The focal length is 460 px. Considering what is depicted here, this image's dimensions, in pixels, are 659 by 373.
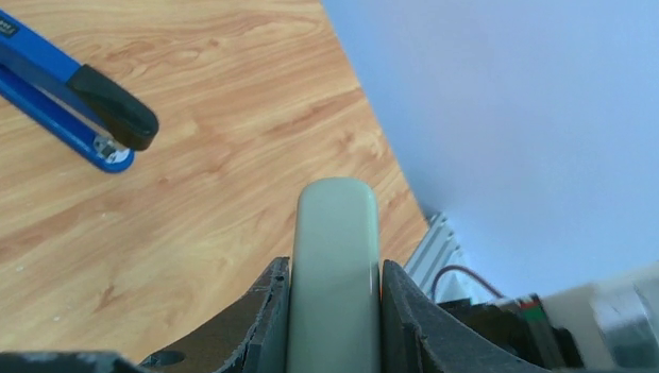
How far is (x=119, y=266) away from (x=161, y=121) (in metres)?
0.139

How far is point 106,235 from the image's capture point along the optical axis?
0.351 meters

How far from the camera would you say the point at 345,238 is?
135 millimetres

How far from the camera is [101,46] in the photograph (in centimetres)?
39.9

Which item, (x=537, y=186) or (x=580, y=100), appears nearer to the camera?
(x=580, y=100)

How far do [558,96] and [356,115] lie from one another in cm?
29.5

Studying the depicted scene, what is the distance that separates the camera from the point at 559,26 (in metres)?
0.636

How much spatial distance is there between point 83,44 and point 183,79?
9.3 cm

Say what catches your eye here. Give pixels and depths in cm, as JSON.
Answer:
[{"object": "pale stapler", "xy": [336, 222], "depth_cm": 13.8}, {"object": "blue stapler", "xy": [32, 73], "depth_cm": 31.6}]

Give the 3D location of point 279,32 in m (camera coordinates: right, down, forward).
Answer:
(-0.064, -0.197, 0.605)

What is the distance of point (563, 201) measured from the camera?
0.711 m

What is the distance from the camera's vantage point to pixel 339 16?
79.0 cm

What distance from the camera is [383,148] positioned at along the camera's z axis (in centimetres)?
73.0

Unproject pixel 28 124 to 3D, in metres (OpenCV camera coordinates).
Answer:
(-0.214, -0.044, 0.333)

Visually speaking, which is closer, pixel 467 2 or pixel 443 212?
pixel 467 2

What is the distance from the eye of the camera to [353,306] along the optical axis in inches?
4.85

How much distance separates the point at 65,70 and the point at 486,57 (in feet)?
1.881

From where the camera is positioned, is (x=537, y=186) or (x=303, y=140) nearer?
(x=303, y=140)
